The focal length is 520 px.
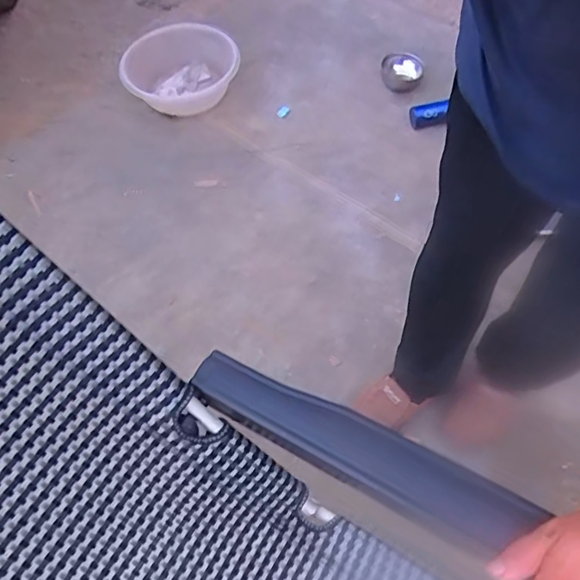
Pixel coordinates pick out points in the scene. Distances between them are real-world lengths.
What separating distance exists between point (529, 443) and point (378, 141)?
0.839 metres

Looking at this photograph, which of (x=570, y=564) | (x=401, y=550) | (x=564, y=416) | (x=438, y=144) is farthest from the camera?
(x=438, y=144)

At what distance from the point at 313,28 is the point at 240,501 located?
59.72 inches

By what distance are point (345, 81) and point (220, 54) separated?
37.1 centimetres

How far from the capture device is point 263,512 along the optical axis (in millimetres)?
599

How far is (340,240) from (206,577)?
0.844 m

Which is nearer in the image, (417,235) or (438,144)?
(417,235)

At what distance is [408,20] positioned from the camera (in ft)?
5.395

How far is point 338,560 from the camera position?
0.612 meters

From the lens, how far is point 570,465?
3.175 feet

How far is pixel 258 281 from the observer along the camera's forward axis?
120.3 cm

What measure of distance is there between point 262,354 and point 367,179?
55.7cm

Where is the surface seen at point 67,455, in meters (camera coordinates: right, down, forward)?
(-0.216, 0.161, 0.502)

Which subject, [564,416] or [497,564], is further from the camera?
[564,416]

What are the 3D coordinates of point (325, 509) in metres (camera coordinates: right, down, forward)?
(0.043, 0.264, 0.624)

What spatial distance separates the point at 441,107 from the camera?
1360 mm

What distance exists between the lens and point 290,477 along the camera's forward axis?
0.608m

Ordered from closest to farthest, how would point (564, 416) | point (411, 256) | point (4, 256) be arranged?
point (4, 256) → point (564, 416) → point (411, 256)

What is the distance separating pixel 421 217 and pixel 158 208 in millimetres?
669

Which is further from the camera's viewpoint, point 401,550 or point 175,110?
point 175,110

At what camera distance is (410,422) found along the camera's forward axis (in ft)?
3.282

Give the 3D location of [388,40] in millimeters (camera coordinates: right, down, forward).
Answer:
(303, -766, 1592)

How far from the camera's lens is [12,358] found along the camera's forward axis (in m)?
0.472
